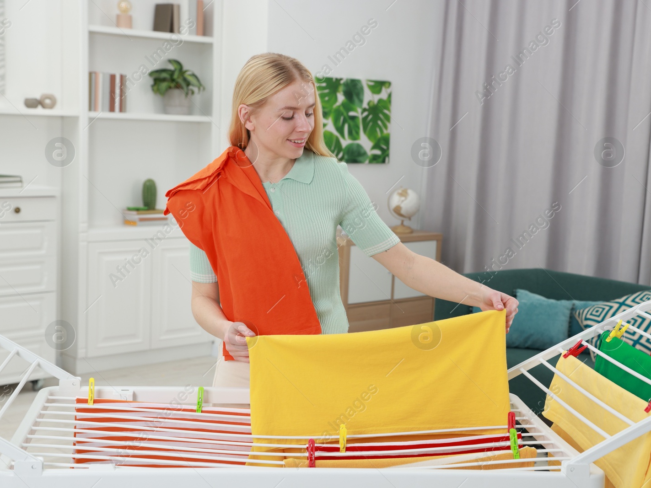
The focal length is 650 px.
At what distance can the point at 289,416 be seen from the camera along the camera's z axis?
1.38m

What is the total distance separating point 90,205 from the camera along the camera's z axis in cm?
390

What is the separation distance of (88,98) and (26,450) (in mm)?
2697

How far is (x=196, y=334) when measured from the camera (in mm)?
4114

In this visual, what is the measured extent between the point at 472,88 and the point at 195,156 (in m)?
1.85

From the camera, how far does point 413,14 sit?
4351 mm

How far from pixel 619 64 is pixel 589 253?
0.98 metres

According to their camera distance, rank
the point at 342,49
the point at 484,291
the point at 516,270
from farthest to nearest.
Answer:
the point at 342,49 → the point at 516,270 → the point at 484,291

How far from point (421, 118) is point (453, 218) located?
768mm

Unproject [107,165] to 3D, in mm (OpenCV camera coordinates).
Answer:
(-1320, -477, 3940)

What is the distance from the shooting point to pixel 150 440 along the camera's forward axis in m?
1.45

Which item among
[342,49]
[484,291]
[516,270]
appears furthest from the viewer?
[342,49]

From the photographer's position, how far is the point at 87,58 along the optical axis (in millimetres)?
3523

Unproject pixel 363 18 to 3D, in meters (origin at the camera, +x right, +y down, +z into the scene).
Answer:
(0.24, -1.44, 4.13)

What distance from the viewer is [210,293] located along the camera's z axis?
5.32 ft

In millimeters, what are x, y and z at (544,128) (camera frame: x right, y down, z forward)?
(1241, -653, 3642)

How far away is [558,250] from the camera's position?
366 centimetres

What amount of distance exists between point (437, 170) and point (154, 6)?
209 centimetres

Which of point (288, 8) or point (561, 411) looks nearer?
point (561, 411)

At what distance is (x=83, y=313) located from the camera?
12.0 ft

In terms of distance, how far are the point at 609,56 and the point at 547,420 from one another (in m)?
1.96

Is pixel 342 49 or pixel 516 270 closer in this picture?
pixel 516 270

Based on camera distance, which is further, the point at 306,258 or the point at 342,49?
the point at 342,49
